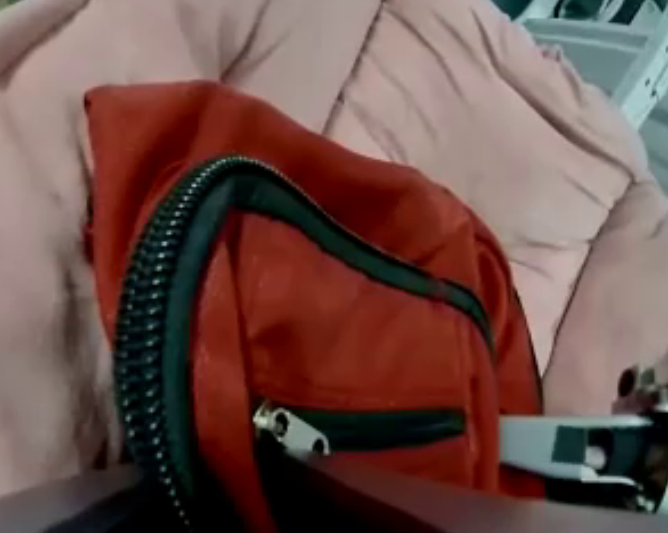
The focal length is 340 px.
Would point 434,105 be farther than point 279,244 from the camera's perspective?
Yes

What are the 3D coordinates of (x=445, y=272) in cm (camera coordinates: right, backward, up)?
(5.6, -17.6, -0.3)

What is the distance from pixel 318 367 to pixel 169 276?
0.202 feet

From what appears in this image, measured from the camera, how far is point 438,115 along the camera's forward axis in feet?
1.021

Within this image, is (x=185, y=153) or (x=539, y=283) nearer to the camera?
(x=185, y=153)

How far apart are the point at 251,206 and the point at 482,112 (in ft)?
0.954

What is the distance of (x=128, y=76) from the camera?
0.099 metres

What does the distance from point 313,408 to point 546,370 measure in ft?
1.169

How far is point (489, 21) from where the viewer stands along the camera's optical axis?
11.87 inches

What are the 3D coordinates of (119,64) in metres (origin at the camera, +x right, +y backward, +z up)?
(-0.071, -0.096, 0.074)

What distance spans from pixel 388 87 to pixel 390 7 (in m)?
0.087

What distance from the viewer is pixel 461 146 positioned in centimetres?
32.3

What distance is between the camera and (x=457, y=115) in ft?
1.023

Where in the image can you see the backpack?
(352, 310)

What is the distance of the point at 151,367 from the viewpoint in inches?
2.96

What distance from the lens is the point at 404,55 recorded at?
0.299 metres

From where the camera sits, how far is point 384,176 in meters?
0.154

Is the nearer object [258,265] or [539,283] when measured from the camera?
[258,265]
